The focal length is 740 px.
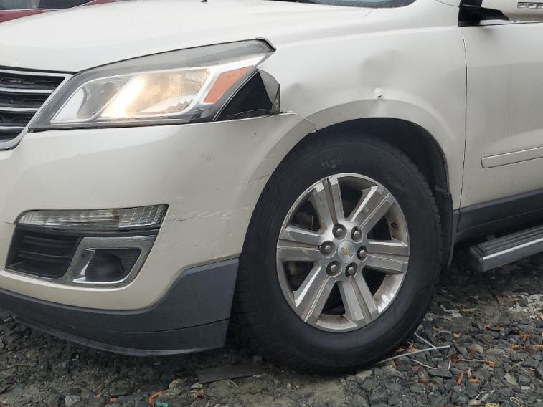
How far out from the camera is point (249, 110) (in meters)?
2.12

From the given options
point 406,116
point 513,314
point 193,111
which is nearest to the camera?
point 193,111

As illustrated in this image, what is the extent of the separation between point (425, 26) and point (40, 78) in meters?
1.29

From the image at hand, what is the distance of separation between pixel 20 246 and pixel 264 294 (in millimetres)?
717

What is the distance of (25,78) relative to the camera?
89.5 inches

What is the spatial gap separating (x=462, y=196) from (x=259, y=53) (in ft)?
3.29

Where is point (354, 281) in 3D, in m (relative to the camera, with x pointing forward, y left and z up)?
(2.45, -0.28, -0.26)

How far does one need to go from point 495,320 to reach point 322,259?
988 mm

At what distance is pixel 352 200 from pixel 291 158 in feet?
1.11

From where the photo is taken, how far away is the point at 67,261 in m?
2.16

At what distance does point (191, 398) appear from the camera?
2412 millimetres

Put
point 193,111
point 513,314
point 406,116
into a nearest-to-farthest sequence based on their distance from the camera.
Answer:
point 193,111 → point 406,116 → point 513,314

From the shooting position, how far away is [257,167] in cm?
216

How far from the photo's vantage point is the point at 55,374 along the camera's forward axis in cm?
255

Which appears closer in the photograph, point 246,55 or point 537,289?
point 246,55

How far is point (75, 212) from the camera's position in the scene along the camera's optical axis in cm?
209

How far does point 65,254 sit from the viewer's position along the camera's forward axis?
2161mm

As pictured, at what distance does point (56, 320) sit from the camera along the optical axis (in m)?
2.23

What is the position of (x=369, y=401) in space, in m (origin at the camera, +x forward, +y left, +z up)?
(2.38, -0.31, -0.63)

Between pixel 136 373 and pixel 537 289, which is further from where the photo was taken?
pixel 537 289

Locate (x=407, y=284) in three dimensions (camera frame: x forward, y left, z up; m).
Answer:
(2.57, -0.47, -0.28)

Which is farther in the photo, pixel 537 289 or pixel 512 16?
pixel 537 289

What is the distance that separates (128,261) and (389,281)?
3.03 feet
